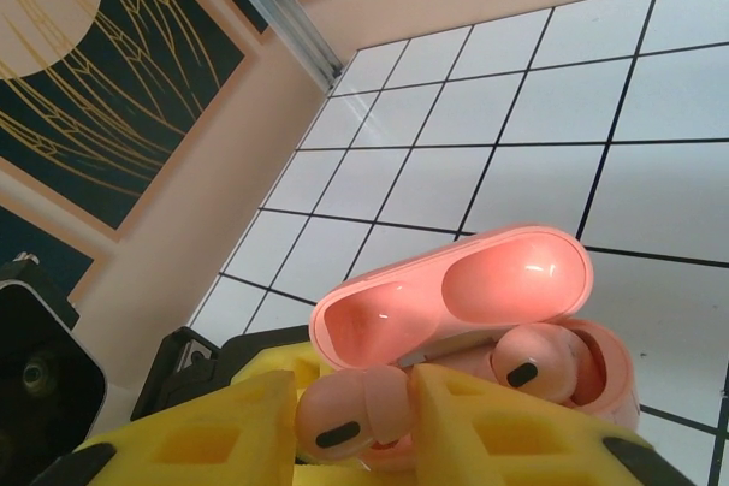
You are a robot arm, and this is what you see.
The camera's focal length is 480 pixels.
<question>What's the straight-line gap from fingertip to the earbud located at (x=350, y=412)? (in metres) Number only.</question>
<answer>0.014</answer>
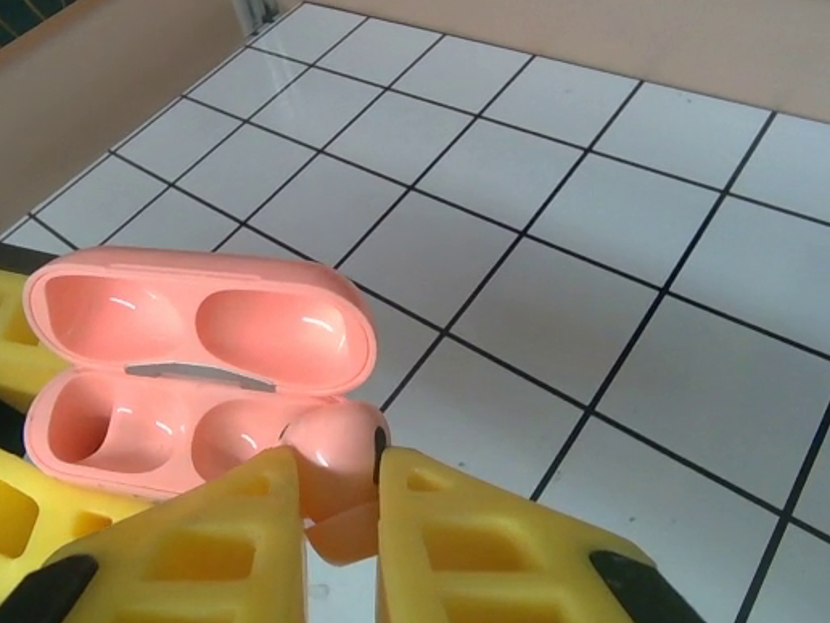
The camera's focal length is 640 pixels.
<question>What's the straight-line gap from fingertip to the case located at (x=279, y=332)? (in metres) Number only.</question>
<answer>0.026</answer>
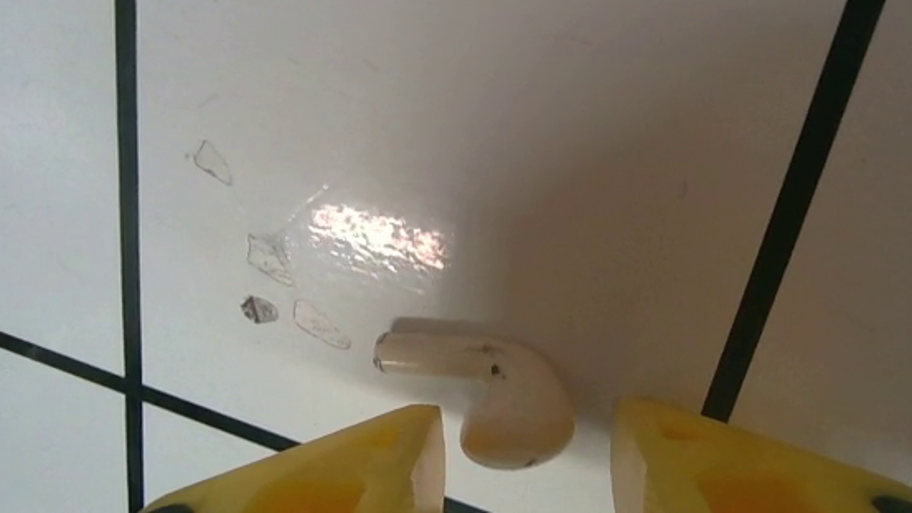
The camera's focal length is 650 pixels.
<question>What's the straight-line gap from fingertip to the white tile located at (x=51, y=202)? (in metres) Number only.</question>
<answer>0.092</answer>
